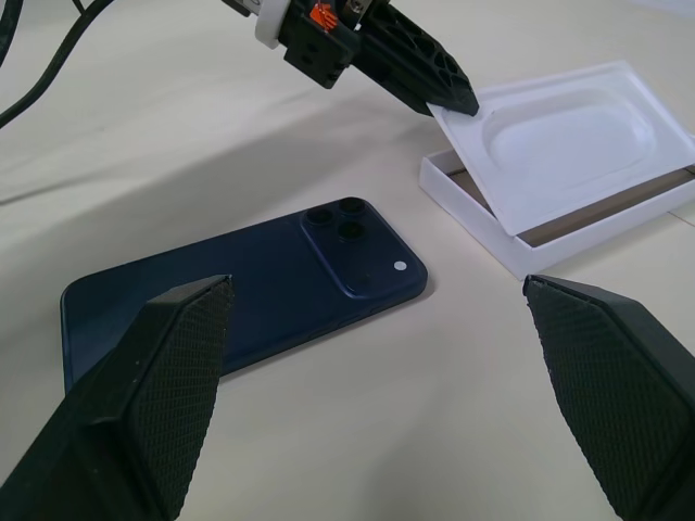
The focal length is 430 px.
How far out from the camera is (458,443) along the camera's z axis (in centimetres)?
14.8

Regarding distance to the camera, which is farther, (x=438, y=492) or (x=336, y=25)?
(x=336, y=25)

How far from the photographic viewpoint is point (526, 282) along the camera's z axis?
0.342 ft

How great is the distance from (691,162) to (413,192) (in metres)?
0.16

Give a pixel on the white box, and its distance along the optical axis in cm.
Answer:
(565, 223), 22.2 cm

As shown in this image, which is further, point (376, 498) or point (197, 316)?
point (376, 498)

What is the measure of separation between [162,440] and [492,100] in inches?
9.37

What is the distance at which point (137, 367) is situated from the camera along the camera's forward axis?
0.06 metres

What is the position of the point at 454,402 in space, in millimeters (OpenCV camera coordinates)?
(42, 53, 161)

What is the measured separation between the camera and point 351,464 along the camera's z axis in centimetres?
14.5

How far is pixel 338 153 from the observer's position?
0.29 m

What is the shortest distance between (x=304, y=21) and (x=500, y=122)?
11.8 centimetres

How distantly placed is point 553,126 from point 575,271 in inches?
3.65

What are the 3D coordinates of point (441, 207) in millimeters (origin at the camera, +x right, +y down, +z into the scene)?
(57, -30, 247)

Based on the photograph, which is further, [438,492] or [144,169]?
[144,169]

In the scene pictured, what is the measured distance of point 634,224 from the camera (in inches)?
8.85

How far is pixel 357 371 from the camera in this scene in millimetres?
174

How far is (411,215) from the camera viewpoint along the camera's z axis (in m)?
0.24
